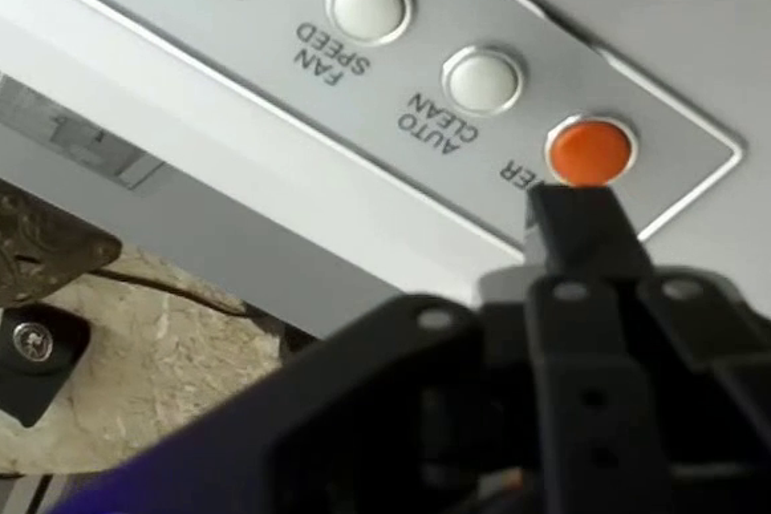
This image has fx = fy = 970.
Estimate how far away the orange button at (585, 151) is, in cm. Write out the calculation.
Physical size ~ 1.8 cm
Endpoints: (544, 151), (638, 151)
Size in the image = 638 - 544 = 94 px
Distance = focal length * physical size / size in the image = 970 * 1.8 / 94 = 18.6 cm
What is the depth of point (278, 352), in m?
0.767
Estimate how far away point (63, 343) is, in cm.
77.3
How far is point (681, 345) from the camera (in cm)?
11.5
